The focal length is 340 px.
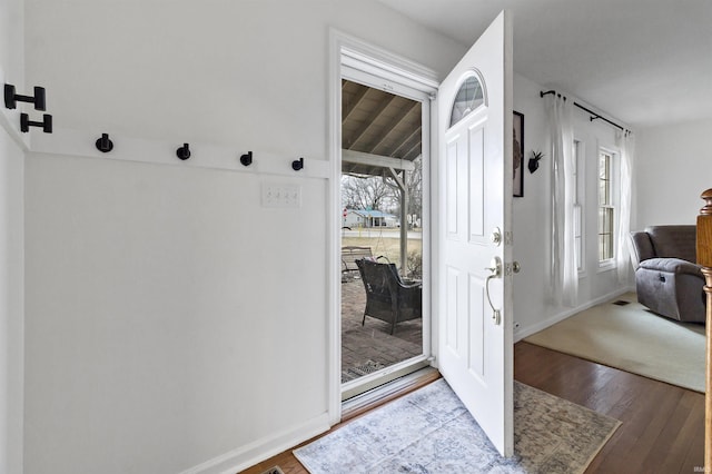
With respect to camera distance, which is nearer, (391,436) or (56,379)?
(56,379)

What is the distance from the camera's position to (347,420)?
188 cm

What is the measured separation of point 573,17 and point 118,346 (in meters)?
3.16

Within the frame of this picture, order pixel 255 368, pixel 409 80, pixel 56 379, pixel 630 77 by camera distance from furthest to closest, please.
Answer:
pixel 630 77
pixel 409 80
pixel 255 368
pixel 56 379

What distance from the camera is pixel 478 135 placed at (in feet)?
5.89

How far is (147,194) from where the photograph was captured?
1.31 m

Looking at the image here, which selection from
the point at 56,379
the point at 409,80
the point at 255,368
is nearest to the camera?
the point at 56,379

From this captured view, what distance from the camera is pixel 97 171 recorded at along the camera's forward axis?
1223 millimetres

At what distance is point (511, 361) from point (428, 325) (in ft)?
3.30

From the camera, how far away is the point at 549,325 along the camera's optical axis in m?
3.52

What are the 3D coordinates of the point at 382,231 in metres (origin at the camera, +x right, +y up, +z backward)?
(0.18, 0.04, -2.37)

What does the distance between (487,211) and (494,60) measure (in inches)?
28.2

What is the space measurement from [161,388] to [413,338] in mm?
1723

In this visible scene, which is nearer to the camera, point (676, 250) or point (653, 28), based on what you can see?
point (653, 28)

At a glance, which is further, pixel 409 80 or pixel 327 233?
pixel 409 80

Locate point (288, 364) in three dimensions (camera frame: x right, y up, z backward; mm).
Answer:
(-336, -635, -1679)

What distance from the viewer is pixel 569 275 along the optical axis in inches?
140

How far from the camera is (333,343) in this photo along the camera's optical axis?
1.83m

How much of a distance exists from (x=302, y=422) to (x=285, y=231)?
97cm

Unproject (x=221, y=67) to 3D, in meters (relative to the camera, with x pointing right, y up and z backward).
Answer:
(-0.58, 0.74, -1.47)

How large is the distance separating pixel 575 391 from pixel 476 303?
1.09 meters

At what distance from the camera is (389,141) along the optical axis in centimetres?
238

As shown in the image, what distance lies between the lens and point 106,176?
124 cm
